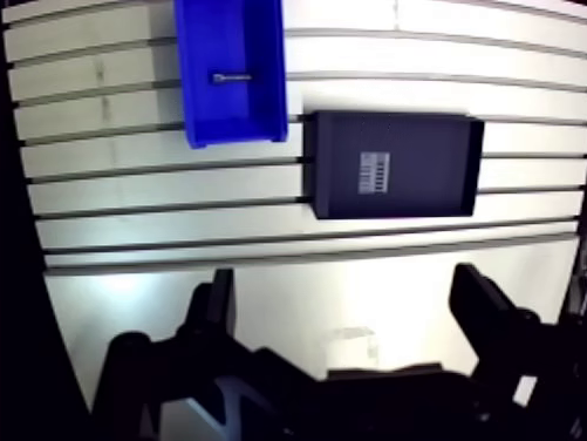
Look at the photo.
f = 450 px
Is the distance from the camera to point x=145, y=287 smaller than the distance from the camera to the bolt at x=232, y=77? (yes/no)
No
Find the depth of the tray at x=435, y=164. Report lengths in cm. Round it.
It's 55 centimetres away.
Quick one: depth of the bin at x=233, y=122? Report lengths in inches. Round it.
19 inches or so.
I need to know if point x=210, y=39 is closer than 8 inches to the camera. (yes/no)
No
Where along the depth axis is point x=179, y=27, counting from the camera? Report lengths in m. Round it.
Roughly 0.39 metres from the viewpoint.
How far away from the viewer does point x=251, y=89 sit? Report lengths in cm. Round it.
Point x=251, y=89 sits about 49 centimetres away.
